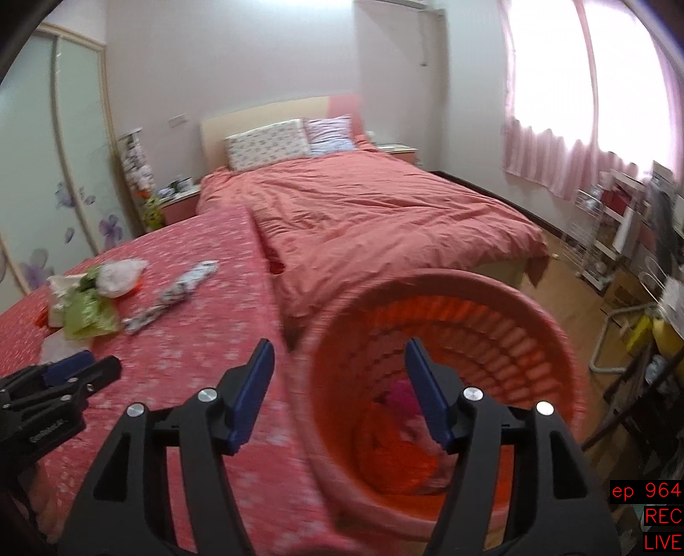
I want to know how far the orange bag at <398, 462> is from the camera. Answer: around 0.290 m
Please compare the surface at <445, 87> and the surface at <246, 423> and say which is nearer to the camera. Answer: the surface at <246, 423>
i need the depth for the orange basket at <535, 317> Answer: around 0.225 m
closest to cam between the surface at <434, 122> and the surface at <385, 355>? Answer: the surface at <385, 355>
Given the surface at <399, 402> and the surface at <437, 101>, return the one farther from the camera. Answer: the surface at <437, 101>
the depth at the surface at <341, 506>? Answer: around 0.124 m
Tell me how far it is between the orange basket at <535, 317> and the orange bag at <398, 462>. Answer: around 0.255 m
